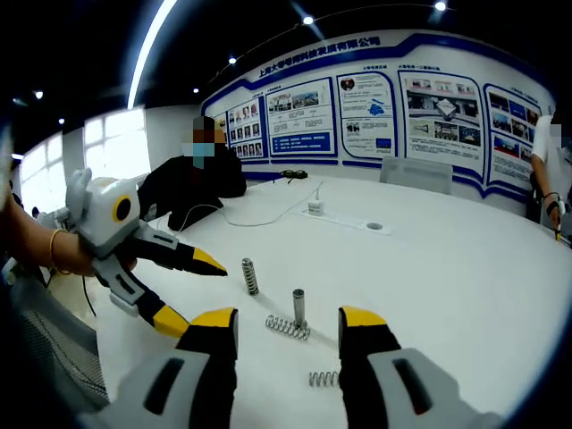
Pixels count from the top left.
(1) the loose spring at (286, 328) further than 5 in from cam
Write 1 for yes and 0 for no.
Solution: 1
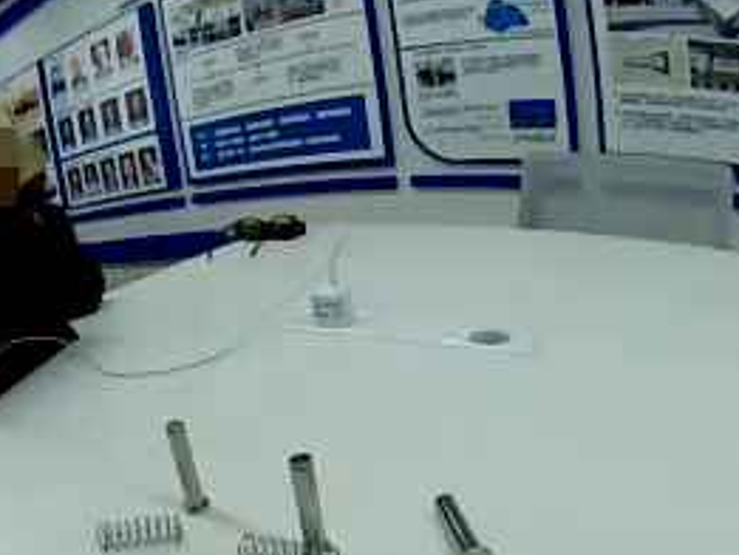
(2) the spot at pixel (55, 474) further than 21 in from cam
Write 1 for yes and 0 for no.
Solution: 0
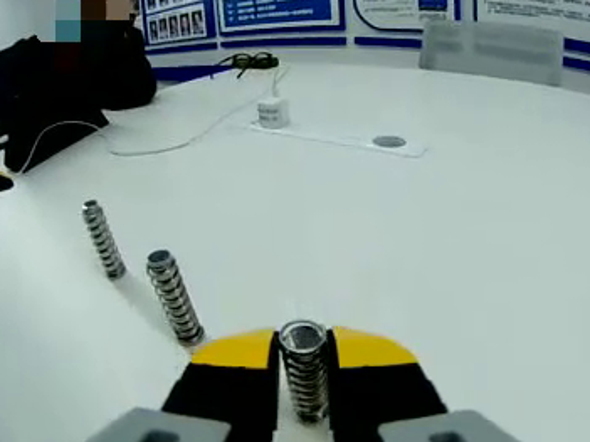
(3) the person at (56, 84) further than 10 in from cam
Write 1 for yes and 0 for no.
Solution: 1
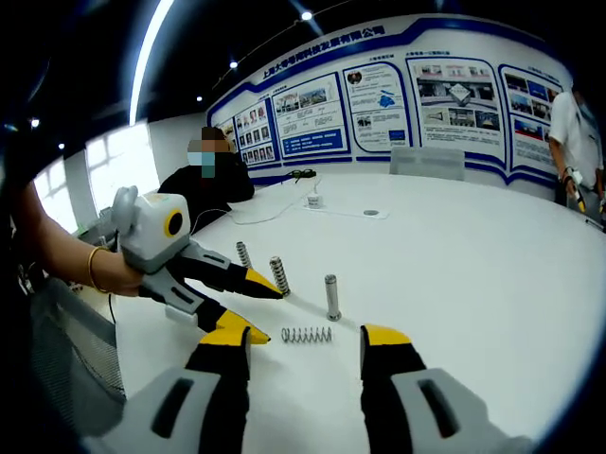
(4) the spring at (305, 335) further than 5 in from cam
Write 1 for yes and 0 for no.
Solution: 1
